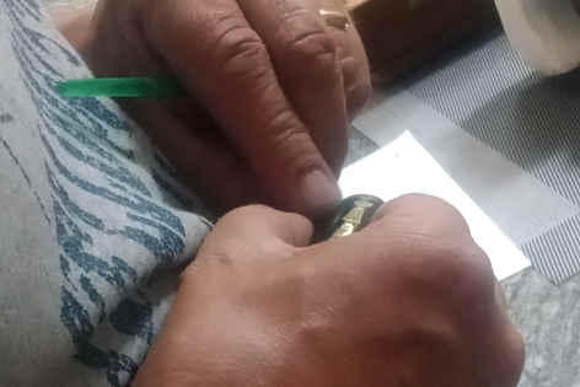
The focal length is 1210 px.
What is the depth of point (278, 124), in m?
0.506
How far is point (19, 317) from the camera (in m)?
0.392
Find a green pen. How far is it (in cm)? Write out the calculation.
Pixel: (123, 87)
Edge pixels: (57, 87), (183, 87)
Apparent size = 183 - 57 = 126 px
Real size ≈ 5.5 cm
Depth = focal length × real size / apparent size = 1210 × 5.5 / 126 = 52.8 cm
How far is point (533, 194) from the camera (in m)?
0.718
